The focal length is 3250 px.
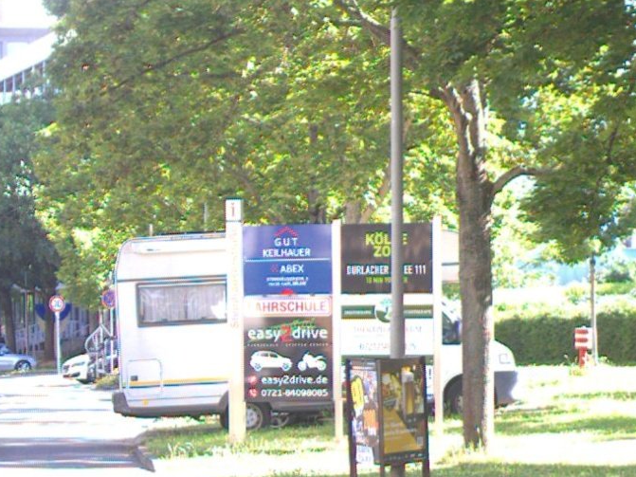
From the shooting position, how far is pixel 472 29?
27.5 meters

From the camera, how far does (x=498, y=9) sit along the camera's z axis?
1106 inches

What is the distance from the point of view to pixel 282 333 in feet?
137

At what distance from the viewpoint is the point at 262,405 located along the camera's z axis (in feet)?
137

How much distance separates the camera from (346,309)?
1635 inches
